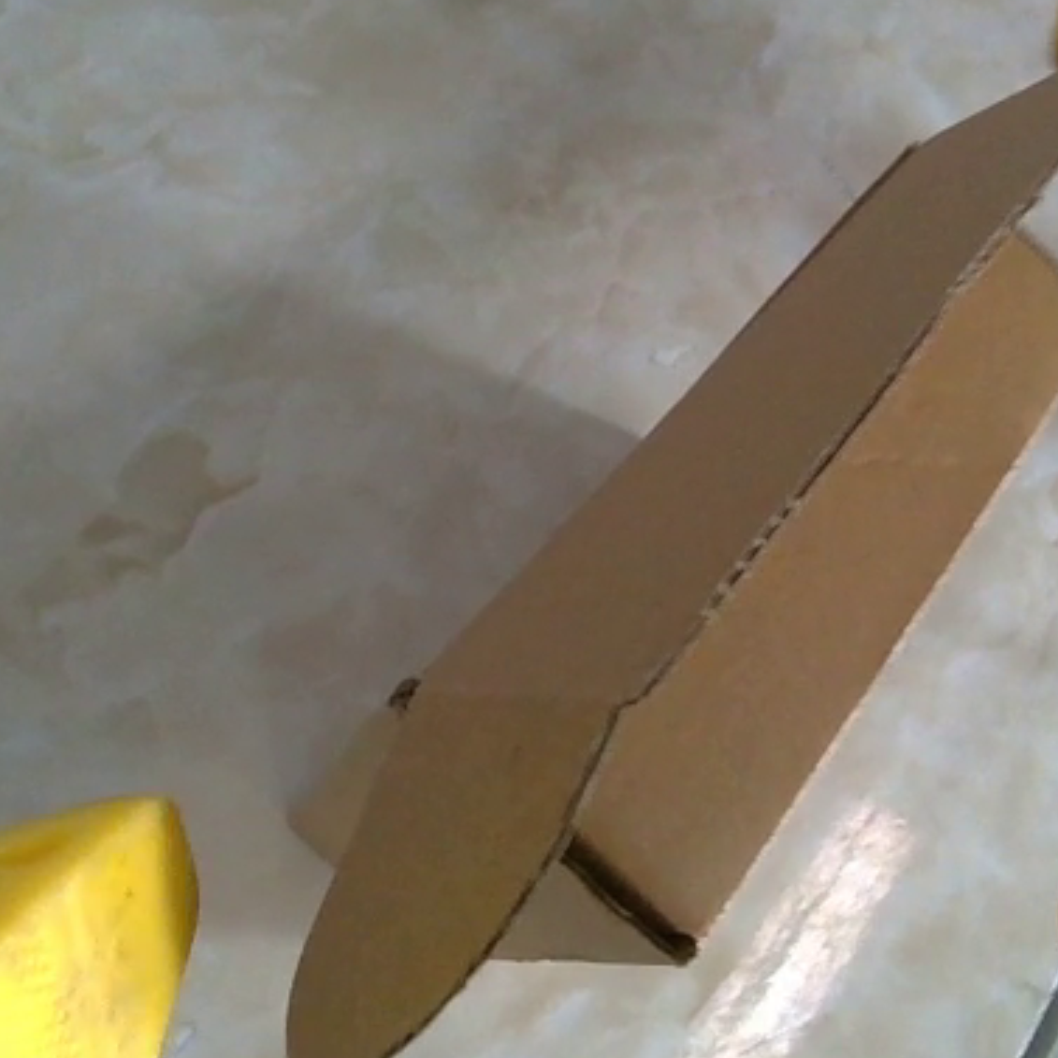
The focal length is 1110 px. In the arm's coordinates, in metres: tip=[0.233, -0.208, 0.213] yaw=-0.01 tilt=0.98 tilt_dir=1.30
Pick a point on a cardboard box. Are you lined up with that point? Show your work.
Cardboard box: at (579, 784)
Going straight down, the gripper lands at: (326, 961)
Error right in the picture ≈ -0.004 m
Error up in the picture ≈ 0.007 m
Picture right, in the arm's axes = (cos(yaw), sin(yaw)) = (cos(-0.01), sin(-0.01)) = (1.000, -0.010)
Picture up, in the arm's axes = (-sin(yaw), cos(yaw)) = (0.010, 1.000)
Move = error right × picture right + error up × picture up = -0.004 × (1.000, -0.010) + 0.007 × (0.010, 1.000) = (-0.004, 0.007) m
Goal = tip + move = (0.233, -0.208) + (-0.004, 0.007) = (0.229, -0.201) m
Distance to move = √((-0.004)² + 0.007²) = 0.008 m
Lined up (within 0.02 m)? 0.008 < 0.02, so yes
